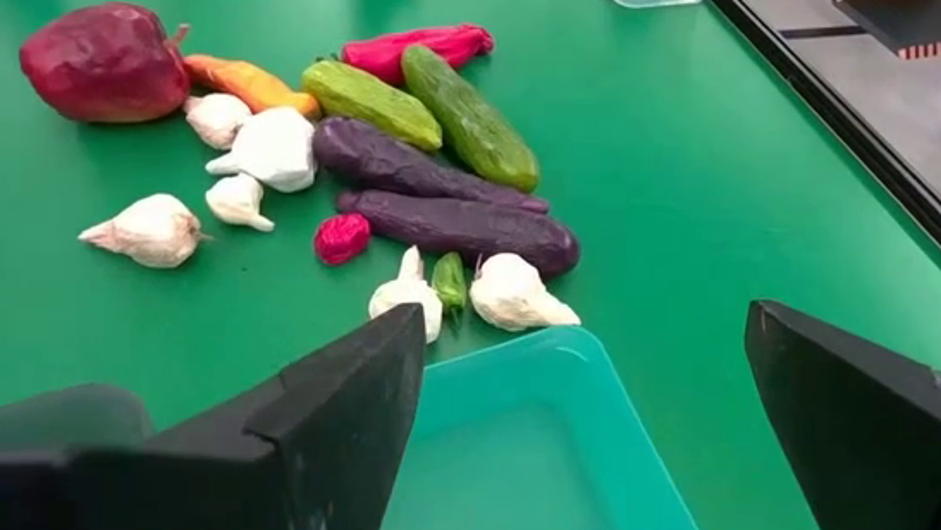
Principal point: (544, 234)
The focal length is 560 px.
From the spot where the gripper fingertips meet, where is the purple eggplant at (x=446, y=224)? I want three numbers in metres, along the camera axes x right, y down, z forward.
(-0.071, -0.024, 0.244)
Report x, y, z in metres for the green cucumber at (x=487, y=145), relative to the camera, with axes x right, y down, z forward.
(-0.039, -0.063, 0.398)
